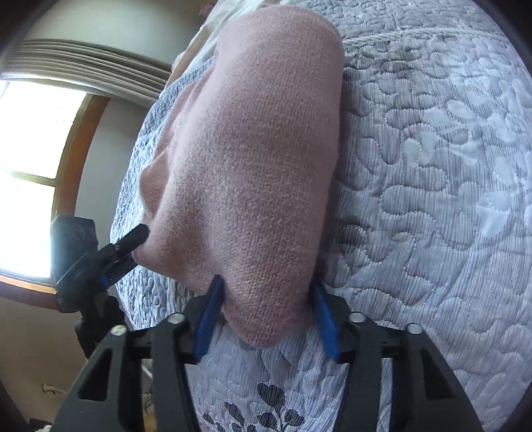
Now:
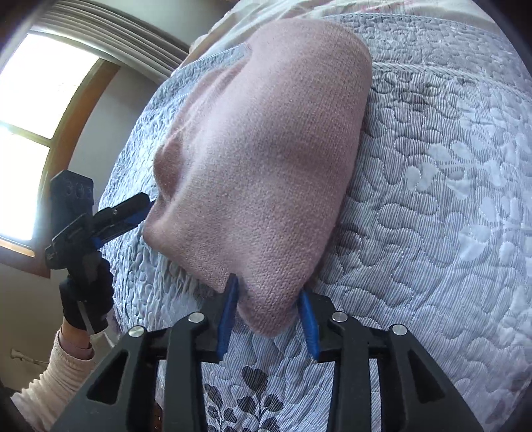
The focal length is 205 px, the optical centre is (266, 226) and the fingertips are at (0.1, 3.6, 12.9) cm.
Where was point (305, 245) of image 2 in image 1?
[288, 244]
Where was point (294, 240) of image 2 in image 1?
[275, 240]
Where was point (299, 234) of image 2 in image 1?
[279, 232]
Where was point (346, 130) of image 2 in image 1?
[317, 104]
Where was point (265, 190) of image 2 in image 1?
[233, 188]
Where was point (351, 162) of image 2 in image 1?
[332, 141]
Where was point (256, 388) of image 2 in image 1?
[275, 403]
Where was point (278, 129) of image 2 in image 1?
[237, 118]
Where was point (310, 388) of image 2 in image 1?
[330, 401]
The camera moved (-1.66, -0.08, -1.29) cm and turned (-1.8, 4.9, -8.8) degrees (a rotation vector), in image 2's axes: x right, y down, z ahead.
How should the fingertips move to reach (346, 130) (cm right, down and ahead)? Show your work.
In image 1: (317, 104)
Lens distortion: too large to triangulate
Estimated depth ≈ 10.9 cm
Right of the camera ≈ 5.0 cm
Down from the camera ≈ -5.9 cm
From the fingertips = (right, down, depth) − fingertips = (5.0, -5.9, 10.9) − (0.1, 3.6, 12.9) = (4.9, -9.5, -2.0) cm
Between the fingers? no
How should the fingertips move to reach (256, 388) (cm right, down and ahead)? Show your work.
In image 1: (275, 403)
Lens distortion: too large to triangulate
Estimated depth ≈ 13.5 cm
Right of the camera ≈ -0.8 cm
Down from the camera ≈ 13.9 cm
From the fingertips = (right, down, depth) − fingertips = (-0.8, 13.9, 13.5) − (0.1, 3.6, 12.9) = (-0.9, 10.3, 0.6) cm
Between the fingers? no
